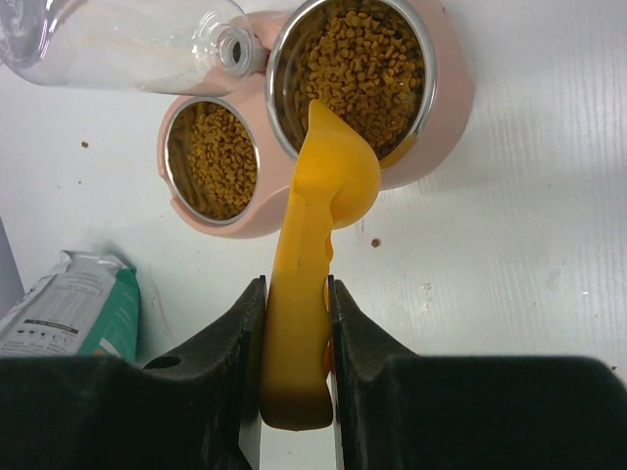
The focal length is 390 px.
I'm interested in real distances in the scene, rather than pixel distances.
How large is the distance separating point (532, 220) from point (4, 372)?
1.027 ft

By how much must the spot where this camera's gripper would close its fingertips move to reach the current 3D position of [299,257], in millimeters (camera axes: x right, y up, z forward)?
(0, 12, 1)

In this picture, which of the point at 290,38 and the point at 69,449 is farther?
the point at 290,38

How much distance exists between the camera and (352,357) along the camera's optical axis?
0.075 metres

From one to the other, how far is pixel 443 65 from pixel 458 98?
0.097 feet

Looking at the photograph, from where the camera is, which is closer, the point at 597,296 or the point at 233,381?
the point at 233,381

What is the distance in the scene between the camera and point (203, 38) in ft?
0.827

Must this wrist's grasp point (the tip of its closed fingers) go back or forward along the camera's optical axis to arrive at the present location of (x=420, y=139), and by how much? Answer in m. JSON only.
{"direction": "forward", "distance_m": 0.111}

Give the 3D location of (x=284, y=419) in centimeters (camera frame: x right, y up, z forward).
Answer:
(-0.9, -5.2, 10.8)

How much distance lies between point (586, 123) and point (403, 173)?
124 mm

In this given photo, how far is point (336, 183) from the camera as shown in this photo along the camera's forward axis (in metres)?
0.193

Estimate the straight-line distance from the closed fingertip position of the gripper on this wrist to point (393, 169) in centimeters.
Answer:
16.1

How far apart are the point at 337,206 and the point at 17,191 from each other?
2.268 ft

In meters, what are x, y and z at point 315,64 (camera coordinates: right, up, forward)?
(0.000, 0.134, 0.296)

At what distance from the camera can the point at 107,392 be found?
0.038m

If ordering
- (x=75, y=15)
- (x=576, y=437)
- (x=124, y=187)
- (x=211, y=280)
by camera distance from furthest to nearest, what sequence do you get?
(x=124, y=187), (x=211, y=280), (x=75, y=15), (x=576, y=437)

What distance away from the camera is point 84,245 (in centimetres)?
58.2

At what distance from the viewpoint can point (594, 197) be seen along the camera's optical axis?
0.261 m

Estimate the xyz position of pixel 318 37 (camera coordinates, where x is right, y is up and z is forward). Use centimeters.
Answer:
(0.2, 15.1, 28.8)

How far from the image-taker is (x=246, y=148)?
0.348 m

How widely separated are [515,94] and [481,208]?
8.4cm

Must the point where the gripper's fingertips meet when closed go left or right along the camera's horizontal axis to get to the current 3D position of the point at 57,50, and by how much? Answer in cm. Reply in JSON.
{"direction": "left", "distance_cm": 11.2}

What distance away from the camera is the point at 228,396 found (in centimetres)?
7.3

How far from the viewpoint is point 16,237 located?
0.686 m

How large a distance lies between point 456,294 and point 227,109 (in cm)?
25.1

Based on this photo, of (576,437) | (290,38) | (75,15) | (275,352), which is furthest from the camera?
(290,38)

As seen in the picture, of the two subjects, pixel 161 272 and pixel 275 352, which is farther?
pixel 161 272
